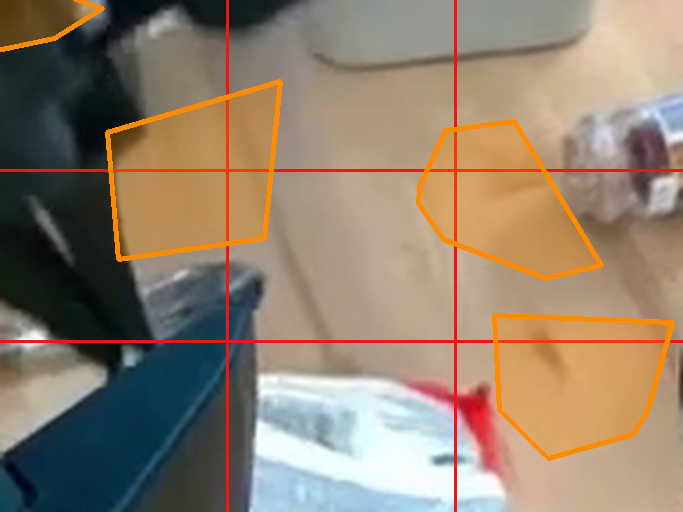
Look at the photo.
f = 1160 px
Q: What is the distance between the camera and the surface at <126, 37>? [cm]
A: Close to 26.0 centimetres.
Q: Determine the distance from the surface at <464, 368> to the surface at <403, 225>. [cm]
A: roughly 6.5 centimetres
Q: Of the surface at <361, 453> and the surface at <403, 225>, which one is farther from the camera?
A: It would be the surface at <403, 225>.
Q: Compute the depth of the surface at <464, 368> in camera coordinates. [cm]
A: 39.1 centimetres, roughly.
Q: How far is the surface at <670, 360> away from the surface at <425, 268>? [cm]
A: Somewhere around 9.1 centimetres.
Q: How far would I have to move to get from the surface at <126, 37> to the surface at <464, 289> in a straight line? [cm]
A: ~18.7 centimetres
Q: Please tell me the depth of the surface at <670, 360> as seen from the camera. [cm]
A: It's 38.6 centimetres away.
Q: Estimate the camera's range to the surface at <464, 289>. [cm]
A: Approximately 41.1 centimetres.
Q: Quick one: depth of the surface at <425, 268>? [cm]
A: Looks like 41.8 centimetres.
